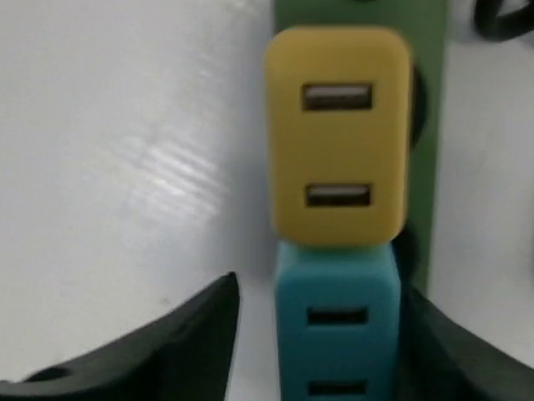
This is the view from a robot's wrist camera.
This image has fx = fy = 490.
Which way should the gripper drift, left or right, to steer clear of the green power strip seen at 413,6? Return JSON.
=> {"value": "left"}
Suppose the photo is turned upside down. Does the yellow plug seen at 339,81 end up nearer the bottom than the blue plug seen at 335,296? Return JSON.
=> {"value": "yes"}
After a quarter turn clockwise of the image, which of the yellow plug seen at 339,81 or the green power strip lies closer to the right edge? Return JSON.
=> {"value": "the green power strip"}
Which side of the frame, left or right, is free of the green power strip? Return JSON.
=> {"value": "left"}
